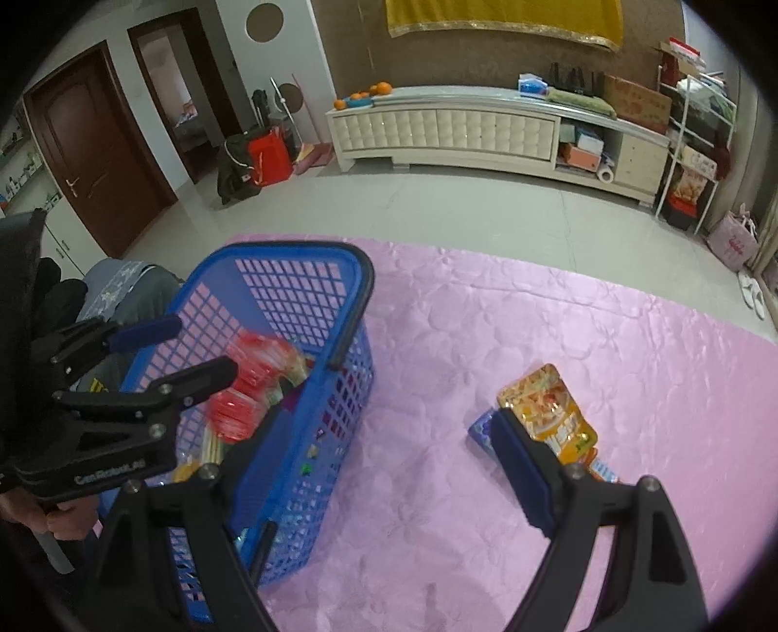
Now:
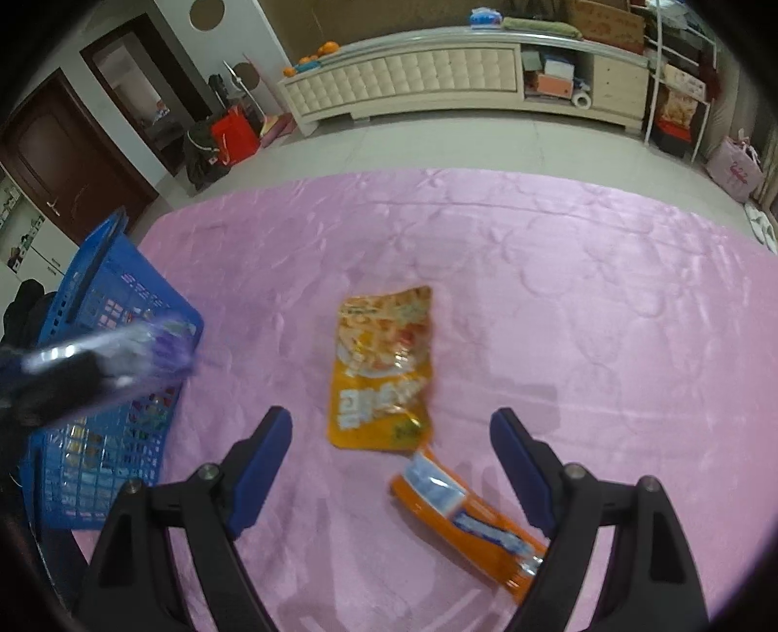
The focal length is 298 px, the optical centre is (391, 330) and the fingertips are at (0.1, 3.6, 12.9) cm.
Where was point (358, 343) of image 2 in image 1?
[523, 416]
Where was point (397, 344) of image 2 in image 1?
[548, 404]
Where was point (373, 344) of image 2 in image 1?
[533, 412]
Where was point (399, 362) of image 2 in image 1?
[556, 412]
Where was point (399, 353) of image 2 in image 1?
[552, 407]
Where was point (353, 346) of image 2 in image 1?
[523, 420]
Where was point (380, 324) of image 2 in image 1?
[530, 399]
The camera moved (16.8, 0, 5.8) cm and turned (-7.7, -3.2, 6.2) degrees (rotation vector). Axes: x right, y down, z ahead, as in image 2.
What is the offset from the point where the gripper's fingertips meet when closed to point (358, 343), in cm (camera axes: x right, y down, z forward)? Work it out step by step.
Match in image 1: (523, 416)
Lens distortion: too large to triangulate
Estimated depth ≈ 17.8 cm
Right of the camera = (x − centre x) × depth ÷ focal length = (358 − 391) × 17.8 ÷ 298 = -2.0 cm
Down from the camera = (y − centre y) × depth ÷ focal length = (343 − 330) × 17.8 ÷ 298 = 0.8 cm
Offset = (right, down, depth) − fingertips = (-2.0, 0.8, 17.8) − (0.1, 3.6, 12.9) = (-2.1, -2.8, 4.9) cm
Between the fingers? no
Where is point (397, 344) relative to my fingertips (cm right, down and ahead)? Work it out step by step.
Match in image 1: (548, 404)
Lens distortion: too large to triangulate
Estimated depth ≈ 16.9 cm
Right of the camera = (x − centre x) × depth ÷ focal length = (397 − 391) × 16.9 ÷ 298 = 0.3 cm
Down from the camera = (y − centre y) × depth ÷ focal length = (344 − 330) × 16.9 ÷ 298 = 0.8 cm
Offset = (right, down, depth) − fingertips = (0.3, 0.8, 16.9) − (0.1, 3.6, 12.9) = (0.2, -2.8, 4.0) cm
Between the fingers? no
